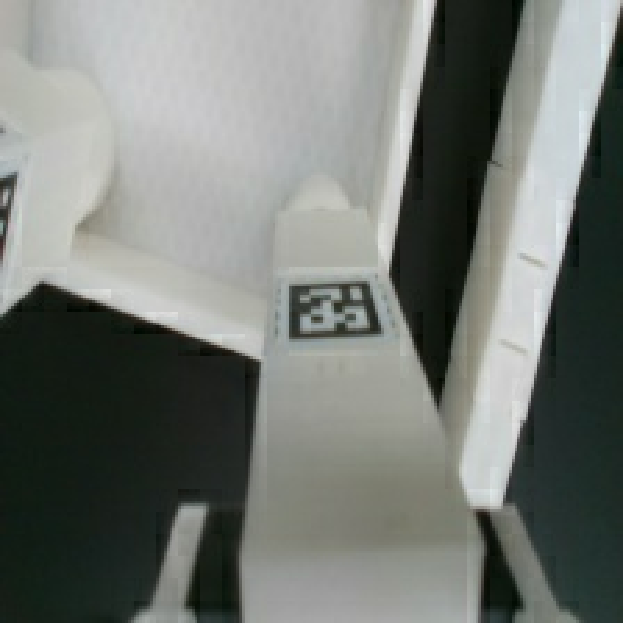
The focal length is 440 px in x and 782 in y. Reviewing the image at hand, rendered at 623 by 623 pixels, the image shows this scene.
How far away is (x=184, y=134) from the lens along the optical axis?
0.600ft

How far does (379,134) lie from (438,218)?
0.03 metres

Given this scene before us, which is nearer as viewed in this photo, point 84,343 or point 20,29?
point 20,29

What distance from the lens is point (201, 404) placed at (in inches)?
8.05

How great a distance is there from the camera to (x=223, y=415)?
0.21m

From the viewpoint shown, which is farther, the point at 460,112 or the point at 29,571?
the point at 29,571

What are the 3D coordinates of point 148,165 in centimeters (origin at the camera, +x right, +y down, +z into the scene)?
(-7.0, -3.3, 18.5)

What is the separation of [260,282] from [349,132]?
5.3cm

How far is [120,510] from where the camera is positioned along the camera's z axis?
0.21 meters

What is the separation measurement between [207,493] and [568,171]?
0.565ft

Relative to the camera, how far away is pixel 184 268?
19.2 centimetres

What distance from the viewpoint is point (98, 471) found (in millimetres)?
208

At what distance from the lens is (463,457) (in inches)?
7.03

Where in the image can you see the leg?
(340, 418)

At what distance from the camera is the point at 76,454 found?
0.21m

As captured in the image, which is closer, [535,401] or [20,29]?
[20,29]

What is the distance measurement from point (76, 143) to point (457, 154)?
14.9cm

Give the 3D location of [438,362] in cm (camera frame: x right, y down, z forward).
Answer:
(5.7, 1.5, 20.4)
